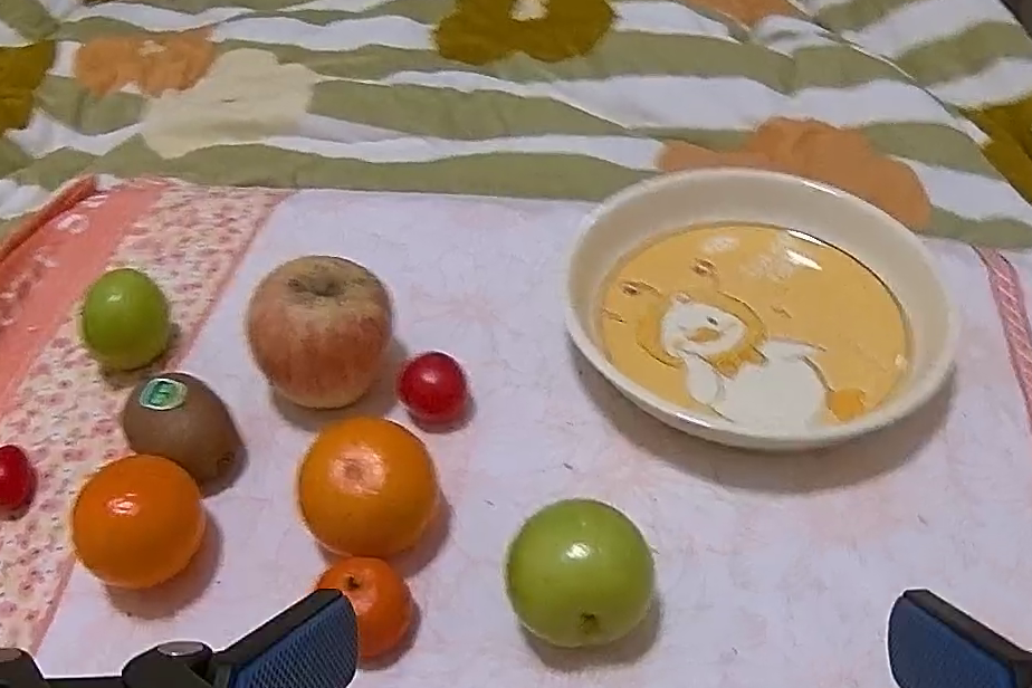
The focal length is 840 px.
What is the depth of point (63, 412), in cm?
38.7
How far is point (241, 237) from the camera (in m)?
0.485
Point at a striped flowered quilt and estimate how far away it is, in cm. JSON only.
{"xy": [353, 63], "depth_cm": 98.8}
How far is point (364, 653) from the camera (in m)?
0.294
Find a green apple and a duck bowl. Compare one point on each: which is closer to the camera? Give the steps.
Green apple: pixel (576, 562), depth: about 28.7 cm
Duck bowl: pixel (675, 204), depth: about 46.6 cm
Comparison: 28.7 < 46.6
Closer to the camera: green apple
